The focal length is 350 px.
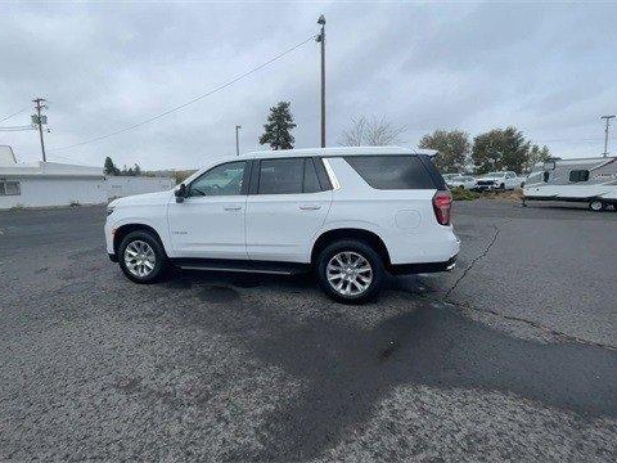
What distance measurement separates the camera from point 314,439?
2320mm

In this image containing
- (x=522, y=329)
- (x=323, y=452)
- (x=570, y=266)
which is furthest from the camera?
(x=570, y=266)

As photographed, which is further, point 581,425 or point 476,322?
point 476,322

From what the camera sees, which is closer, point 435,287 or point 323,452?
point 323,452

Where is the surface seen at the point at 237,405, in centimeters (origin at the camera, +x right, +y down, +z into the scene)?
(-55, 132, 261)

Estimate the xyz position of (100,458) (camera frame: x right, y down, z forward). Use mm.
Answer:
(-1299, 1418, 2073)

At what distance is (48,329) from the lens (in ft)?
12.3

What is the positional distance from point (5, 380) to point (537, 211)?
823 inches

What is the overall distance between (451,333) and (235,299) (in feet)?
8.73

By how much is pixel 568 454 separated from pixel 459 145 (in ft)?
225

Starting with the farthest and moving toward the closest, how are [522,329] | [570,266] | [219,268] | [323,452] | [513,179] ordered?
[513,179] > [570,266] > [219,268] > [522,329] > [323,452]

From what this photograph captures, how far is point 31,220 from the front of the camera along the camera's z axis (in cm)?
1718

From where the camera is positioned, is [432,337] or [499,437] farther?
[432,337]

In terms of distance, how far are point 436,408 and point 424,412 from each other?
110 millimetres

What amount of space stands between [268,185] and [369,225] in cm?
145

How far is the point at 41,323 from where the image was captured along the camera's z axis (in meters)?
3.91

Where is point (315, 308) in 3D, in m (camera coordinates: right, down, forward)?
(0.07, 0.97, 4.45)

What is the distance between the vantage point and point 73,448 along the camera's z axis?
2133 millimetres

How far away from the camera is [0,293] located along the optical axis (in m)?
4.98

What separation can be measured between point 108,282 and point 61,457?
3856 millimetres

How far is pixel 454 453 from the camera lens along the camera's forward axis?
2268 mm

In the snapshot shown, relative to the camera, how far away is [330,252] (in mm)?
4509

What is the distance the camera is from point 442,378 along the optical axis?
3074 millimetres
